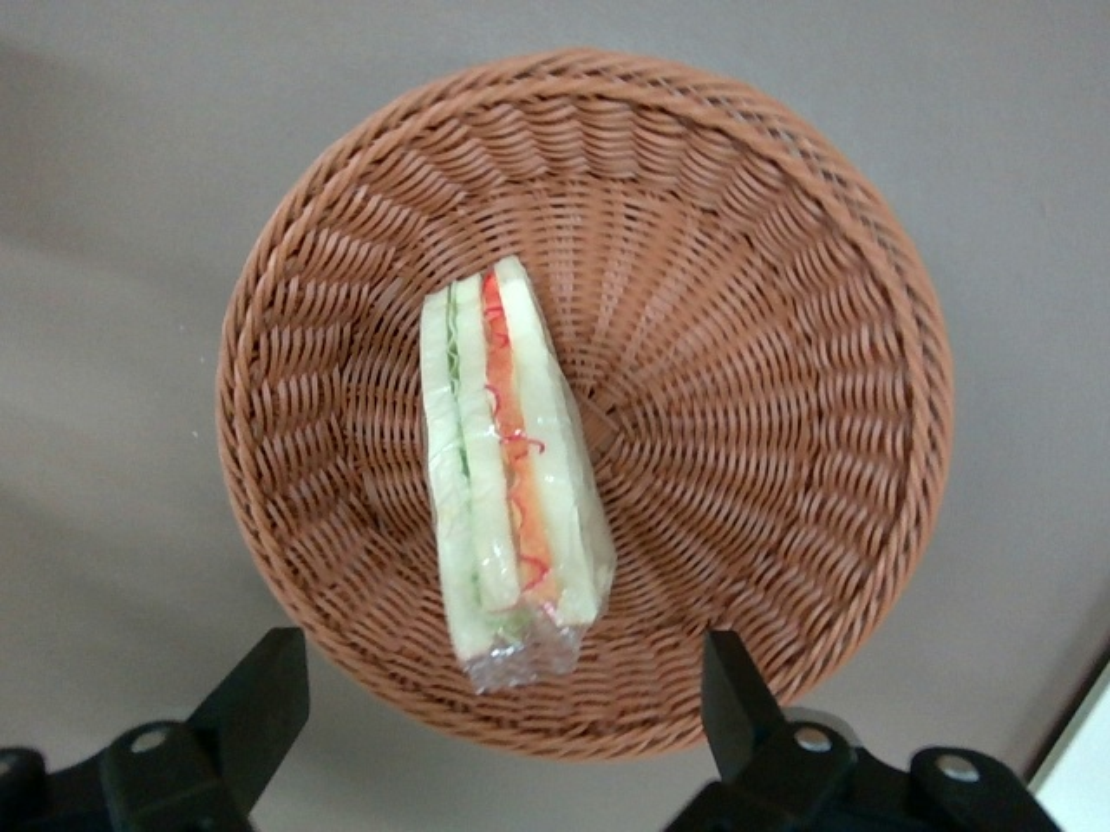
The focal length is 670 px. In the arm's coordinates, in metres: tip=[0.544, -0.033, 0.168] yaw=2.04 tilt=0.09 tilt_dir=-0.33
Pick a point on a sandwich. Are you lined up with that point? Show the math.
Sandwich: at (503, 468)
Where the gripper would land: (530, 556)
Error right in the picture ≈ -0.011 m
Error up in the picture ≈ 0.022 m
Picture right, in the arm's axes = (cos(yaw), sin(yaw)) = (cos(2.04), sin(2.04)) = (-0.452, 0.892)
Picture up, in the arm's axes = (-sin(yaw), cos(yaw)) = (-0.892, -0.452)
Move = error right × picture right + error up × picture up = -0.011 × (-0.452, 0.892) + 0.022 × (-0.892, -0.452) = (-0.015, -0.020) m
New position = tip + move = (0.544, -0.033) + (-0.015, -0.020) = (0.529, -0.053) m
Distance to move = √((-0.015)² + (-0.020)²) = 0.025 m
Lined up (within 0.02 m)? 0.025 ≥ 0.02, so no
